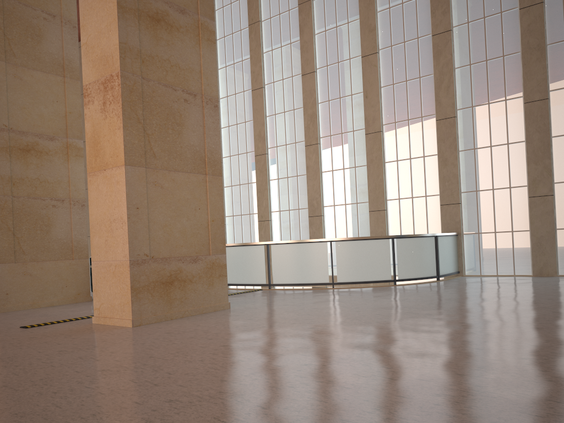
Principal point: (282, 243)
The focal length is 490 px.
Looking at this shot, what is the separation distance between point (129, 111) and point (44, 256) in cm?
743

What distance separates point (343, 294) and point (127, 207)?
23.7 feet

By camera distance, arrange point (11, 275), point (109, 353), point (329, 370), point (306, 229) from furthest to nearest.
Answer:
1. point (306, 229)
2. point (11, 275)
3. point (109, 353)
4. point (329, 370)

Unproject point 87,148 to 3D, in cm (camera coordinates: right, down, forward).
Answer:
(-455, -221, 1142)

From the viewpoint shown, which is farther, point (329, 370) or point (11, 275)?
point (11, 275)

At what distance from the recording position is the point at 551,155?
58.0 ft

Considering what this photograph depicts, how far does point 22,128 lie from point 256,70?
1366cm

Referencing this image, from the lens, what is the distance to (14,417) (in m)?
4.97

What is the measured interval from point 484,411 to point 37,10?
17643 mm

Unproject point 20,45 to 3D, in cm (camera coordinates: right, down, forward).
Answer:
(-828, -627, 1544)

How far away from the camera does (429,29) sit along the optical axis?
20338 millimetres

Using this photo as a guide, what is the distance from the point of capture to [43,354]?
8065 mm

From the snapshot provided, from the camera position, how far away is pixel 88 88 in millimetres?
11343

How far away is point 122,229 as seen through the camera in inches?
421

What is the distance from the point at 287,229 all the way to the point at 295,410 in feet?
67.0

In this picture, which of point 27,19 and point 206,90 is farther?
point 27,19

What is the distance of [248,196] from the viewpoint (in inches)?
1049

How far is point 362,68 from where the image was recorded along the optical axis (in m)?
22.1

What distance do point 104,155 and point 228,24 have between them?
62.8 feet

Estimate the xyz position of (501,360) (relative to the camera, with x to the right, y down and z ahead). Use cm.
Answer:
(283, 151, 628)

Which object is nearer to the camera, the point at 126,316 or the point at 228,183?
the point at 126,316

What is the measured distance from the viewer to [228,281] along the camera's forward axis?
62.6ft

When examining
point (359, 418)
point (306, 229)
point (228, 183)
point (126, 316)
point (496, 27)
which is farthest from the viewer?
point (228, 183)
